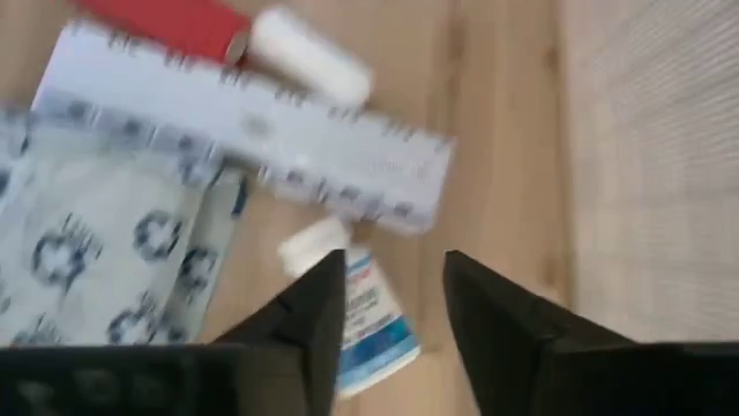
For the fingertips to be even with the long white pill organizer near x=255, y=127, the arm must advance 111mm.
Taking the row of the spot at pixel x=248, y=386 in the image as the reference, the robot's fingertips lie above it.
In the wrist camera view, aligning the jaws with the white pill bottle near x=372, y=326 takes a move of 8mm left and 62mm down.
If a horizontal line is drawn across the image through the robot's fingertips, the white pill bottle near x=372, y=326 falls below it.
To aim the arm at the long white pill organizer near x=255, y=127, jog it 72mm left and 25mm up.
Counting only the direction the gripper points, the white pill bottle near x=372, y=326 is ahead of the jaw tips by 55mm.
